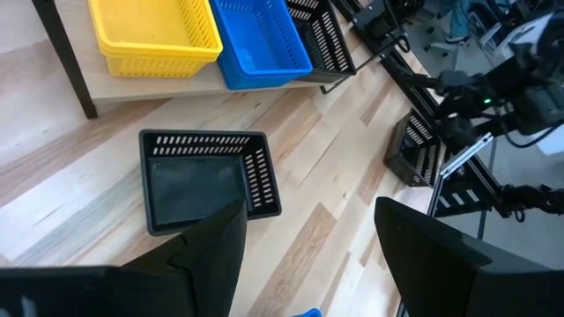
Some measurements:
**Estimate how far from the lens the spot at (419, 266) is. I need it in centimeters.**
About 7.7 centimeters

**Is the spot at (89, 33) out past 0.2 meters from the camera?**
Yes

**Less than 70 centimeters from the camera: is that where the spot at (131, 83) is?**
Yes

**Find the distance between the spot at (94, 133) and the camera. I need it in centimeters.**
About 32.2 centimeters

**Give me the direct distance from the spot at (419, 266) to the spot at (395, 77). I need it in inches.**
About 29.5 inches

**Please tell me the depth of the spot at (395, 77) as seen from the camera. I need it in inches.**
About 29.1 inches

